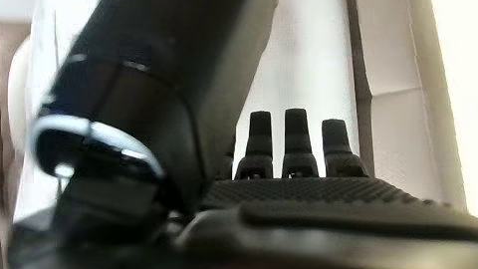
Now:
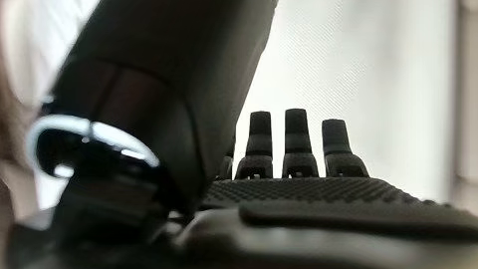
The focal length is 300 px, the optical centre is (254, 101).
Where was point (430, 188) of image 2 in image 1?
hidden
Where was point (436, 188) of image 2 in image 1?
hidden
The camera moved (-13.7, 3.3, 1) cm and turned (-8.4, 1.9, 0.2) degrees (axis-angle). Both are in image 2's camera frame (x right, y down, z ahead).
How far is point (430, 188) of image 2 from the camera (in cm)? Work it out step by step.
Match in image 1: hidden, so can't triangulate
Estimated depth ≈ 36.3 cm
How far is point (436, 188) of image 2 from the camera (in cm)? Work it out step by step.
Match in image 1: hidden, so can't triangulate
Estimated depth ≈ 36.6 cm
